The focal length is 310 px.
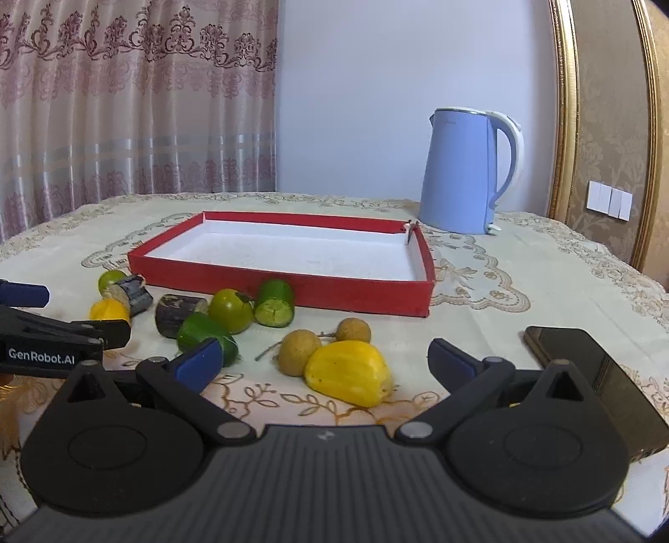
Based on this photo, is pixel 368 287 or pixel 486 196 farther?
pixel 486 196

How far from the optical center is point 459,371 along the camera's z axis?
3.90 inches

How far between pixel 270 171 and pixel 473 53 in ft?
3.573

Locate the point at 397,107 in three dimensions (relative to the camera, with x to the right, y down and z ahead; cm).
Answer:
(29.6, -64.1, 113.1)

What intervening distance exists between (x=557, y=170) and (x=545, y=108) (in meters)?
0.249

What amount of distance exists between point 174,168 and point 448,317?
45.01 inches

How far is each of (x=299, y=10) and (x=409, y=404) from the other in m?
1.664

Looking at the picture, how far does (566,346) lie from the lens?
200 millimetres

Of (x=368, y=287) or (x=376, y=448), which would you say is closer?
(x=376, y=448)

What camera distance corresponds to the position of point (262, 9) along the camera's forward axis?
1.147m

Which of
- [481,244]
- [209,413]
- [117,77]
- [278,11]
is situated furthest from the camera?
[278,11]

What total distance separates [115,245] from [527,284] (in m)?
0.596

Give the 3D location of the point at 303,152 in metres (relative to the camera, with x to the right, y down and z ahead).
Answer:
(-0.102, -0.533, 1.410)

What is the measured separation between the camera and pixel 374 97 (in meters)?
1.164

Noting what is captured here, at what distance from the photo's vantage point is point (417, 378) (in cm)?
19.4

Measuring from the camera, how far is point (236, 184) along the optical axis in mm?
1393

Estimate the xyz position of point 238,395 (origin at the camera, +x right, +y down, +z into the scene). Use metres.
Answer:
(-0.049, 0.075, 0.164)

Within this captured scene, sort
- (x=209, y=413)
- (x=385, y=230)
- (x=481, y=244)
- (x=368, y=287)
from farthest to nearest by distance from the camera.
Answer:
(x=481, y=244) > (x=385, y=230) > (x=368, y=287) > (x=209, y=413)

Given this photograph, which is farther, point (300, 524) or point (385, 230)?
point (385, 230)

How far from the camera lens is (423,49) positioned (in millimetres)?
973

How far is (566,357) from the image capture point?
0.187 metres

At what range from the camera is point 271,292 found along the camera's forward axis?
0.244 meters

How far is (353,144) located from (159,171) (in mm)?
820
